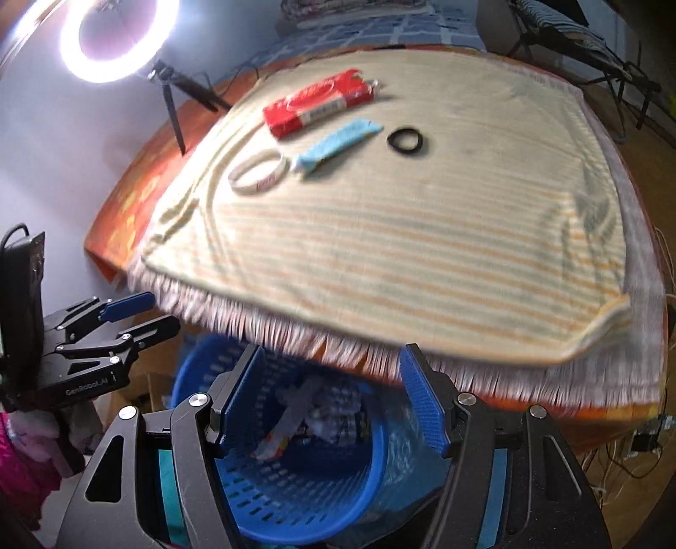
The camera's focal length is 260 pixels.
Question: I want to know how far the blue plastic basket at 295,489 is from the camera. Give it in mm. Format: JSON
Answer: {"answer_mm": 268}

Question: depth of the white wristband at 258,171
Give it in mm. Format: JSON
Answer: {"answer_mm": 250}

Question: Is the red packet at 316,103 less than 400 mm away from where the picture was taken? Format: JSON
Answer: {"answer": true}

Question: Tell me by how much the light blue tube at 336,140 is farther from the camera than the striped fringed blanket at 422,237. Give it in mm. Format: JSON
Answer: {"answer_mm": 52}

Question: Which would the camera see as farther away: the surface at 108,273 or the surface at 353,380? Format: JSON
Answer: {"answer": "surface at 108,273"}

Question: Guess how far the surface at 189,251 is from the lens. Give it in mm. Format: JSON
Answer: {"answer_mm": 237}

